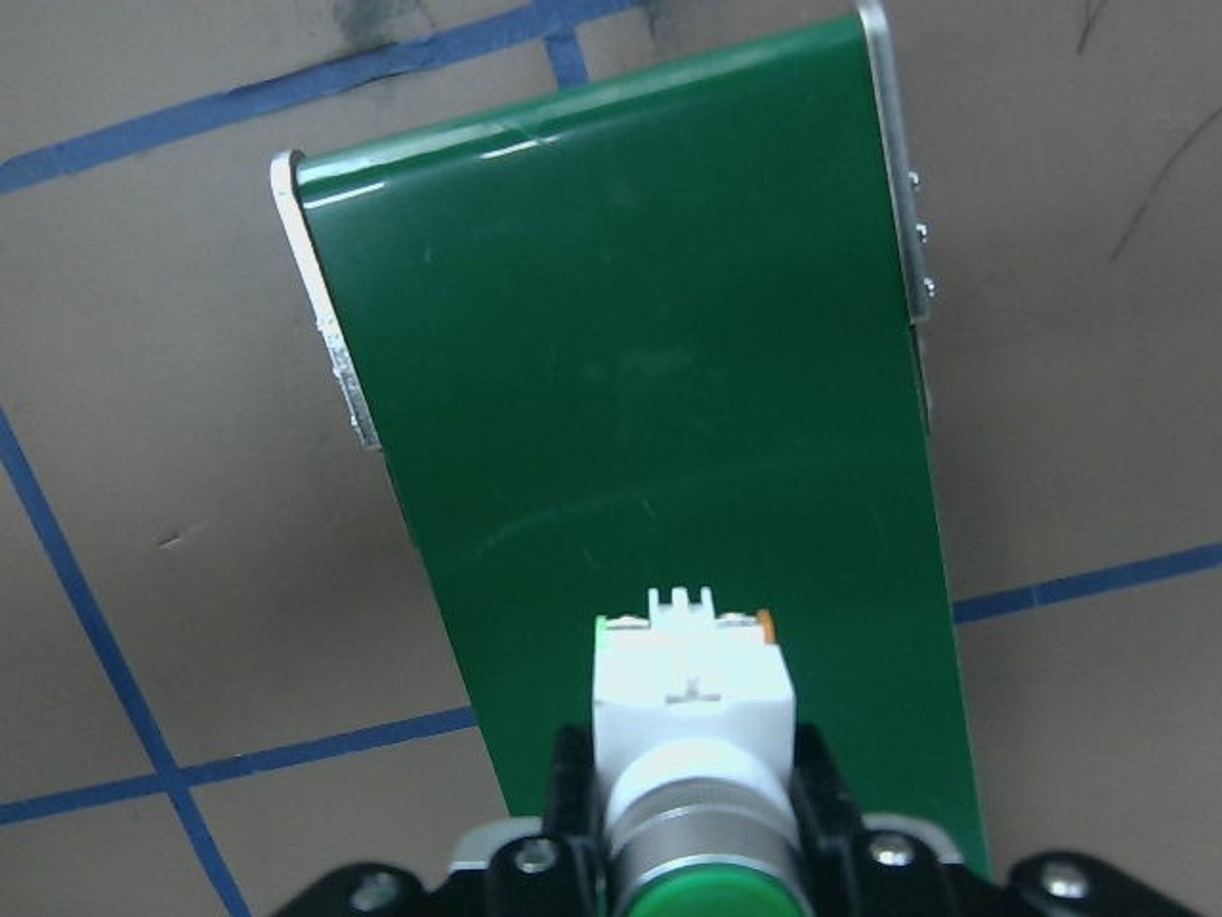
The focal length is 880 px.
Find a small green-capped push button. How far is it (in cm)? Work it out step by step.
Location: (718, 889)
Edge pixels: (642, 890), (787, 890)
Span in pixels = 787 - 642 = 145 px
Physical span ≈ 1.9 cm
Depth = focal length × physical span / span in pixels = 880 × 1.9 / 145 = 11.5 cm
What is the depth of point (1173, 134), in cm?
28.7
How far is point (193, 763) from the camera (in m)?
0.370
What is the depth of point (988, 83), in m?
0.284
